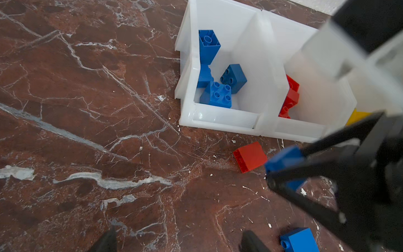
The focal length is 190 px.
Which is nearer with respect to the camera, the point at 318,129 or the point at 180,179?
the point at 180,179

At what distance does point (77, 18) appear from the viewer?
0.886 ft

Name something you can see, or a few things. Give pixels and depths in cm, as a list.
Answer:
- containers [224,120]: 25.0 cm

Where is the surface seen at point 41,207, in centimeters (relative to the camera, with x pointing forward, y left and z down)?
(16.2, 15.7, 7.5)

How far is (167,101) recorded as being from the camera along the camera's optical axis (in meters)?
0.27

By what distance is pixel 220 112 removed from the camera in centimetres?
24.6

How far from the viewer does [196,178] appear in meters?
0.24

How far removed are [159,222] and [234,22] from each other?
0.975 ft

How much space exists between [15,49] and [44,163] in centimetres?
15.1

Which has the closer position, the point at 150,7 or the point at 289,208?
the point at 289,208

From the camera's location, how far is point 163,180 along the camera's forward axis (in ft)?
0.73

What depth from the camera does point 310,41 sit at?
0.452 feet

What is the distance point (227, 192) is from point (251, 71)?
0.17m

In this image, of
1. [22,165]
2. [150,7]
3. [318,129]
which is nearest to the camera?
[22,165]

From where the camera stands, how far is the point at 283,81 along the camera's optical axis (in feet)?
0.85

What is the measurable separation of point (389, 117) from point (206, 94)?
0.18 metres

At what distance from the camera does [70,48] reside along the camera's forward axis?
0.806 ft

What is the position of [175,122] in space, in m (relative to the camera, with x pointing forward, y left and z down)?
(0.262, 0.038, -0.004)
